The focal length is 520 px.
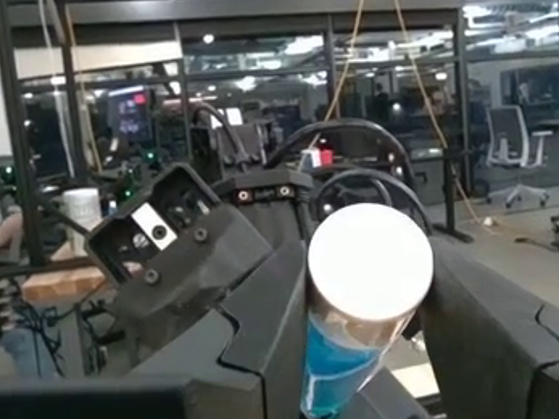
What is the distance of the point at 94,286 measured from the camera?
154.5cm

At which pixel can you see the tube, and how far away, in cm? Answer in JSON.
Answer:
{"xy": [350, 352], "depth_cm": 10.7}

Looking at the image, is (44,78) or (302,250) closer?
(302,250)

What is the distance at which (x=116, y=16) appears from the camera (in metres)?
4.660

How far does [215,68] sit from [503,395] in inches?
194.53

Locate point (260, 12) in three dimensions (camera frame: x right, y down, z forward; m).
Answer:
(-0.170, -1.808, 4.735)

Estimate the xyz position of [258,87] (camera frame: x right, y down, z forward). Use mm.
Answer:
(-184, -1127, 4832)

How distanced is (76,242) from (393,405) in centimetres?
171.8

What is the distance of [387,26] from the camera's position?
483.2 centimetres

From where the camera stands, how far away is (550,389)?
57 mm

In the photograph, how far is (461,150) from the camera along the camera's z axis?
504.8 cm

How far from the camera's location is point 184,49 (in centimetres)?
475.4

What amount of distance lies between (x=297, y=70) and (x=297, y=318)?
4935 mm

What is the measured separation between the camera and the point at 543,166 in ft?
16.901

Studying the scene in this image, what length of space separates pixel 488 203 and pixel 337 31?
7.744 ft

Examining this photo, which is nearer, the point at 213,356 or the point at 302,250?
the point at 213,356

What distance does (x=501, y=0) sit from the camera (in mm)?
4898

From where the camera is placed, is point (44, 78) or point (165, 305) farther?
point (44, 78)
